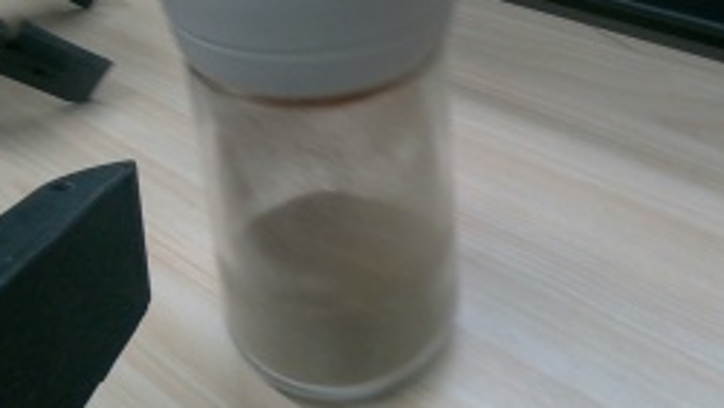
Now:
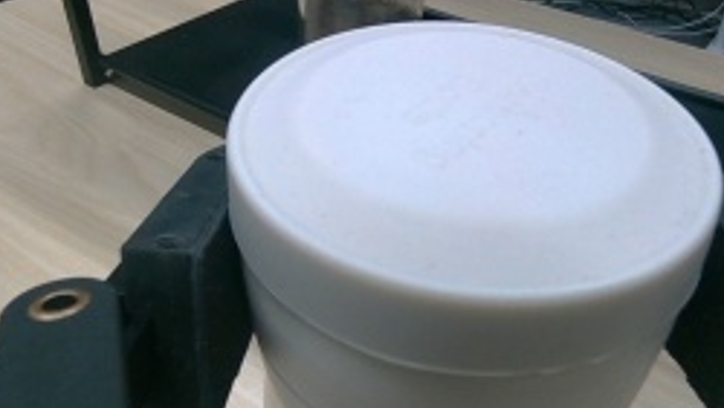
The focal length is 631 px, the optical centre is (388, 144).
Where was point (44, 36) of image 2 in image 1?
out of view
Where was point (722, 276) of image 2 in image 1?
on the gripper
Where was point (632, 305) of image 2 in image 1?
on the gripper
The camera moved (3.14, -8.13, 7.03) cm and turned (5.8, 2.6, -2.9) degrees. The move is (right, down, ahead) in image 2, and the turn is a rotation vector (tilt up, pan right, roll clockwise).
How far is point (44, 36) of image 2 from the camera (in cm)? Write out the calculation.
Match in image 1: out of view, so can't triangulate
Depth ≈ 43.0 cm
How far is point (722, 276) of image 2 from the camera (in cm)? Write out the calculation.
Match in image 1: it moves with the camera, so can't triangulate
Depth ≈ 7.3 cm
